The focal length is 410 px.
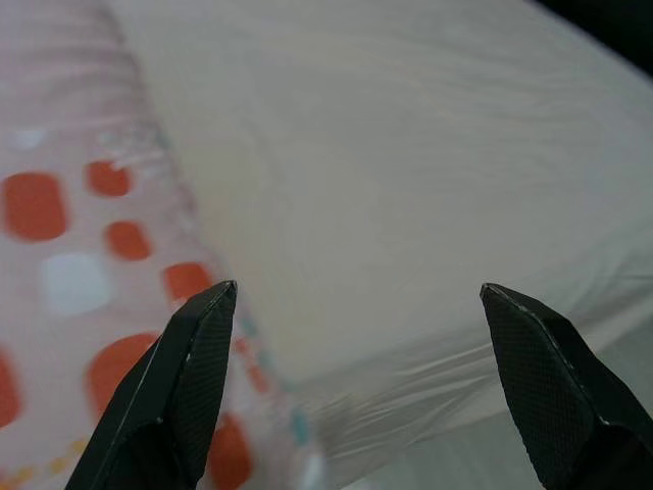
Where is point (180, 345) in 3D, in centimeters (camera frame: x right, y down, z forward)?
(-2.8, 2.0, 8.1)

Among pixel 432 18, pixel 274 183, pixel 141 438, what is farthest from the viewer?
pixel 432 18

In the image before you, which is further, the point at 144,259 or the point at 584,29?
the point at 584,29

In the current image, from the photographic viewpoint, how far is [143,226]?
19.0cm

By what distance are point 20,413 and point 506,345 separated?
0.488 feet

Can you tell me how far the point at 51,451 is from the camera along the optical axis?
0.133 meters

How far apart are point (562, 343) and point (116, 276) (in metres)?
0.157

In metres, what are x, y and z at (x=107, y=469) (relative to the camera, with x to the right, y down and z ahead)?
(-0.032, 0.034, 0.061)

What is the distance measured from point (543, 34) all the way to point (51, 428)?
998 millimetres

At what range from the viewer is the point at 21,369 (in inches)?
5.43

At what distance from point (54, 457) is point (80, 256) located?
72 mm

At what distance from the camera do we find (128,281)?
16.8 centimetres

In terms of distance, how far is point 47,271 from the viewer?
0.512 ft

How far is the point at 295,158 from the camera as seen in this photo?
1.415 feet

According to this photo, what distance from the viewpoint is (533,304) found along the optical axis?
0.313ft

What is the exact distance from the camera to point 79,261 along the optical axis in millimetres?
164

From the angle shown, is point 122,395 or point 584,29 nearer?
point 122,395
